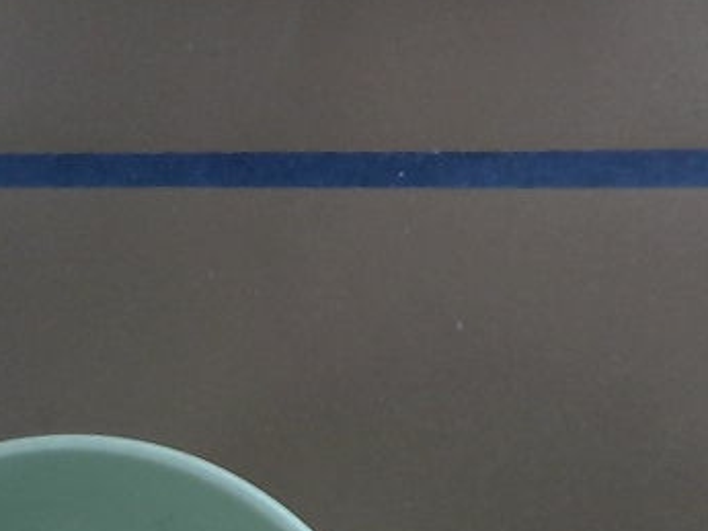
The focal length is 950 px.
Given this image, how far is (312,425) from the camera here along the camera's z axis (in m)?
0.221

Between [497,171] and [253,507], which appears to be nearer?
[253,507]

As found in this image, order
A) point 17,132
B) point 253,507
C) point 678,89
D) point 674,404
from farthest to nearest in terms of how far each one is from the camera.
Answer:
point 17,132
point 678,89
point 674,404
point 253,507

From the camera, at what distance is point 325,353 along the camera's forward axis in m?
0.226

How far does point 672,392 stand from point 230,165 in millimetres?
122

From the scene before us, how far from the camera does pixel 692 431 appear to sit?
0.674ft

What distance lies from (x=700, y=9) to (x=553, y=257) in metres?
0.074

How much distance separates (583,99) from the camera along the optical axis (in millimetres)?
236

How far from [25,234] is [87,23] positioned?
63mm

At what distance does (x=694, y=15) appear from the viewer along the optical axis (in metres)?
0.238

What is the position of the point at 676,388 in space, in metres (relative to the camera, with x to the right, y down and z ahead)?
(0.071, 0.027, 0.209)

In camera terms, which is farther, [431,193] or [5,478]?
[431,193]

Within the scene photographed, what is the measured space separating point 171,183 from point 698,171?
0.428 feet

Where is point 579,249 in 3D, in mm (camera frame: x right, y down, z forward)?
(53, -4, 223)

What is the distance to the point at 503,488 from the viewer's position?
20.8 centimetres

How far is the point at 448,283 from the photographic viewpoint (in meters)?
0.226

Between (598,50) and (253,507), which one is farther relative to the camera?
(598,50)

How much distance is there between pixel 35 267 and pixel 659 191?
157mm

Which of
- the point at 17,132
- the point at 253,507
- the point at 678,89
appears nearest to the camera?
the point at 253,507

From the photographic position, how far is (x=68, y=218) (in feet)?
0.819

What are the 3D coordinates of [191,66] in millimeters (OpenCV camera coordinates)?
(-43, -53, 258)

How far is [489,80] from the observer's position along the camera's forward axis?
0.242 metres

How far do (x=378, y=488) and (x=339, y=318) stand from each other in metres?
0.042
